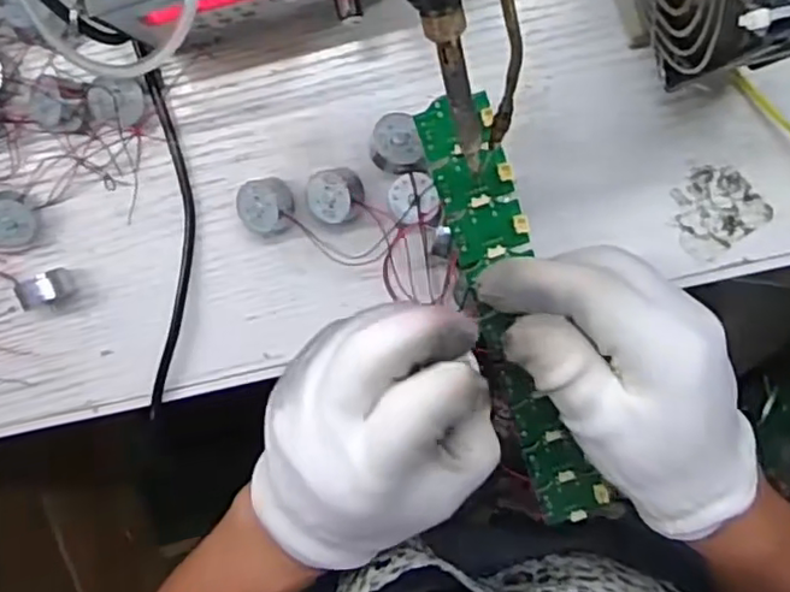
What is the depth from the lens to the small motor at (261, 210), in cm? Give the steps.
Opposite edges: (265, 177), (265, 236)
True span across the line of sight ~ 2.7 cm
Apparent span = 236 - 177 = 59 px
Focal length ~ 730 px
Depth = focal length * true span / apparent span = 730 * 2.7 / 59 = 33.4 cm
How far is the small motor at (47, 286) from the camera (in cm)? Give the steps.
Opposite edges: (17, 298), (73, 278)
True span across the line of sight ~ 2.8 cm
Apparent span = sqrt((73 - 17)**2 + (298 - 278)**2) = 59 px
Depth = focal length * true span / apparent span = 730 * 2.8 / 59 = 34.6 cm
